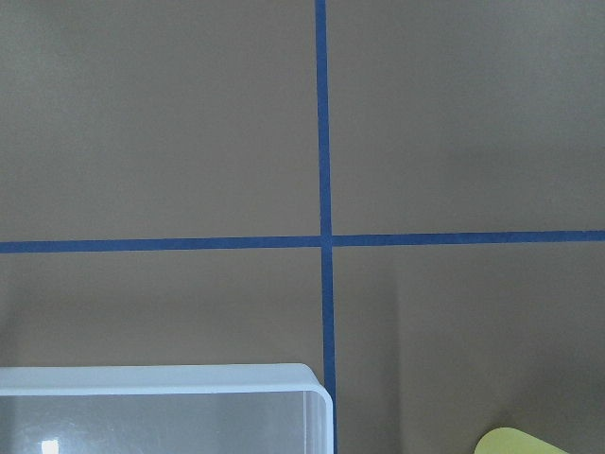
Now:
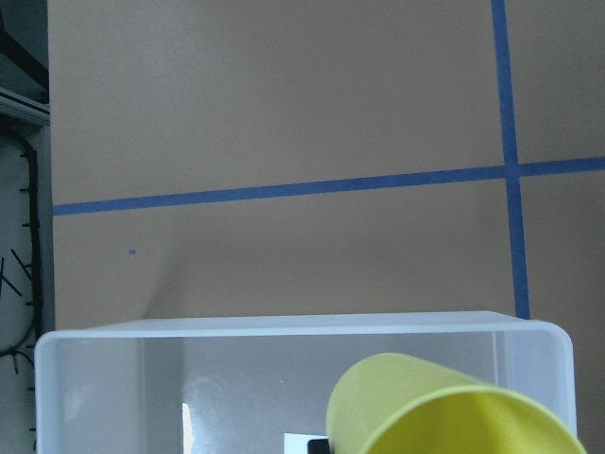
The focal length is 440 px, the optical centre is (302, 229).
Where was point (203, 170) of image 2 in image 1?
[46, 221]
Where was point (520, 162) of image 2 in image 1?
[333, 234]
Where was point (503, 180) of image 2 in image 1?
[319, 248]
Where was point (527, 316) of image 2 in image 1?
[332, 367]
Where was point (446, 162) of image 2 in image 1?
[273, 229]
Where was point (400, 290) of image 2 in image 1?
[226, 343]
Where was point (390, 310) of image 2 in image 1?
[217, 361]
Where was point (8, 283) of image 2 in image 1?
out of view
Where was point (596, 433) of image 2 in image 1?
out of view
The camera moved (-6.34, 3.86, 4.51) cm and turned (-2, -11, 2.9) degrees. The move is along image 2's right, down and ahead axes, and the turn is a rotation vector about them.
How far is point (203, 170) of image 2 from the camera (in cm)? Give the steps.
Match in image 1: (46, 221)
Lens distortion: small
Without the rotation = (46, 221) rotated by (2, 11, -2.9) degrees = (148, 217)
Parallax in x = 148 − 203 = -55 px
Pixels from centre = 148 − 302 = -154 px
Depth = (focal length × move right − pixels from centre × move ahead) ÷ parallax = (440 × (-6.34) − (-154) × 4.51) ÷ (-55) = (-2789.6 − (-694.54)) ÷ (-55) = -2095.06 ÷ (-55) = 38.1 cm
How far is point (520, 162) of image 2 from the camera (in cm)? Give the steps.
Match in image 1: (333, 234)
Lens distortion: small
Without the rotation = (333, 234) rotated by (2, 11, -2.9) degrees = (420, 215)
Parallax in x = 420 − 520 = -100 px
Pixels from centre = 420 − 302 = 118 px
Depth = (focal length × move right − pixels from centre × move ahead) ÷ parallax = (440 × (-6.34) − 118 × 4.51) ÷ (-100) = (-2789.6 − 532.18) ÷ (-100) = -3321.78 ÷ (-100) = 33.2 cm
